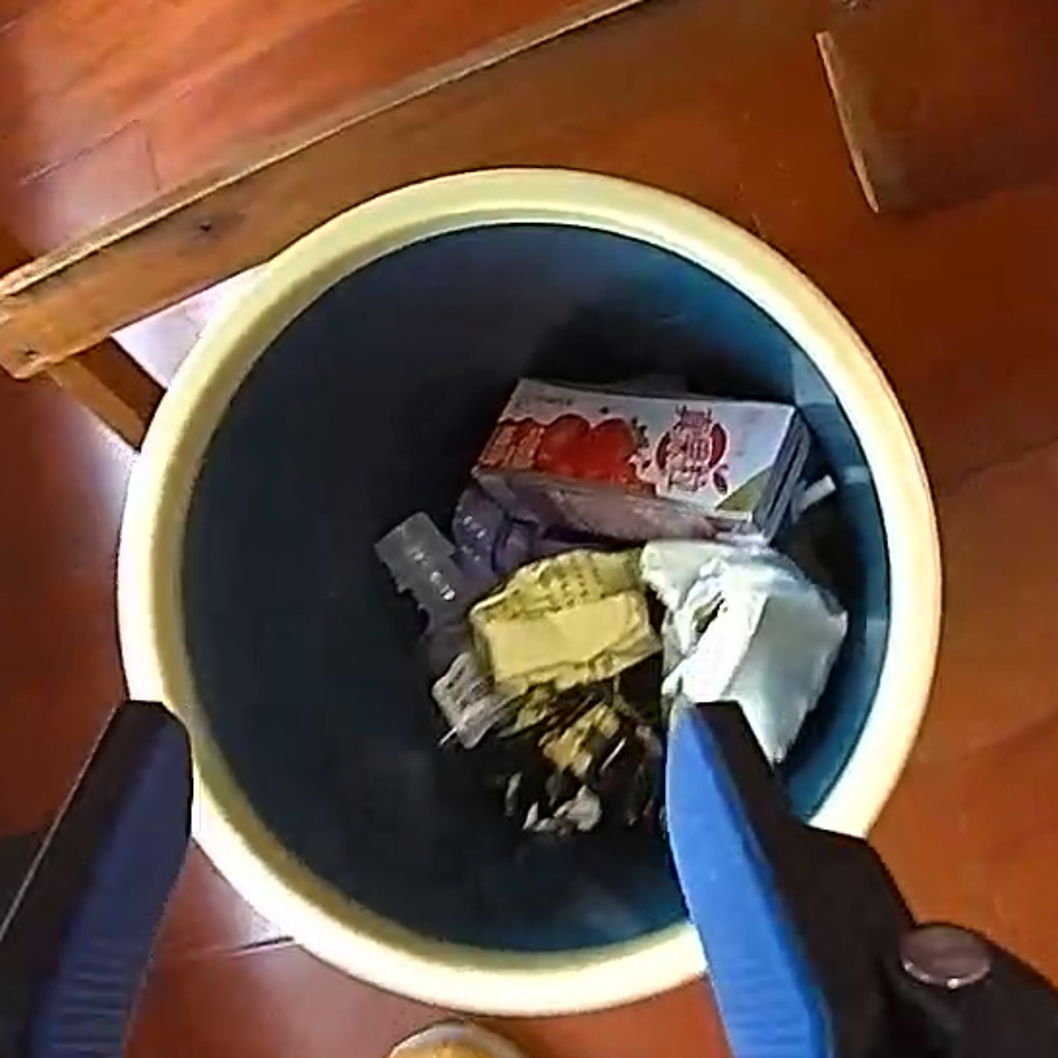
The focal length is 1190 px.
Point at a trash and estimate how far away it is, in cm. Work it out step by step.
Position in the image: (610, 461)
Edges: (632, 542), (647, 396)
Size in the image = √((647 − 632)² + (542 − 396)²) = 147 px
True size ≈ 5.8 cm
Depth = focal length × true size / size in the image = 1190 × 5.8 / 147 = 47.0 cm
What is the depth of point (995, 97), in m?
0.525
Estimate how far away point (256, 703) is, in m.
0.392
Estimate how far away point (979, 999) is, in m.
0.069
